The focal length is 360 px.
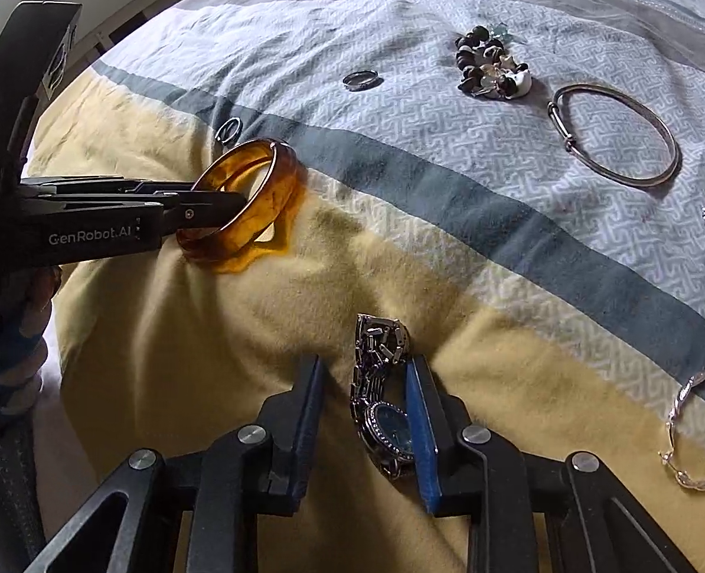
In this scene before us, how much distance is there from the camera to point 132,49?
44.6 cm

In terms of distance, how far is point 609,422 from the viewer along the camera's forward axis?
3.04 inches

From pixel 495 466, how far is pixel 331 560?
0.183 ft

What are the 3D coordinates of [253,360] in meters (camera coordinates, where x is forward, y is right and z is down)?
(0.117, -0.033, 0.025)

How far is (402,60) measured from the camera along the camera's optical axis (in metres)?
0.181

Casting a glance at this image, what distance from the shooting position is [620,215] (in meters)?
0.103

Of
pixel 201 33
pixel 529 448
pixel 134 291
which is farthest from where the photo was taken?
pixel 201 33

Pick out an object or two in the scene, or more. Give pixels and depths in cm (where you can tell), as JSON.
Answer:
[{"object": "silver watch", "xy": [382, 403], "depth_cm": 10.2}, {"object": "thin silver bangle", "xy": [616, 134]}]

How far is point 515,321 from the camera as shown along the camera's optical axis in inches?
3.90

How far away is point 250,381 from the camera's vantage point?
4.52 inches

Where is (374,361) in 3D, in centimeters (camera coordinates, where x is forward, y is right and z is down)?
(10.6, 0.6, 2.2)

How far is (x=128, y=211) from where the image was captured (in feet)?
0.349

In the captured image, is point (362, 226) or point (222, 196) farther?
point (222, 196)

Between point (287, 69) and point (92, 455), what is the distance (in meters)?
0.249

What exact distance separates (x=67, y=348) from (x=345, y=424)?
153 millimetres

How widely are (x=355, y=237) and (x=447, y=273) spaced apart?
3.6cm

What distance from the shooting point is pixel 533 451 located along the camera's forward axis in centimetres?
8.1

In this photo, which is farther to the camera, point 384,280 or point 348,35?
point 348,35
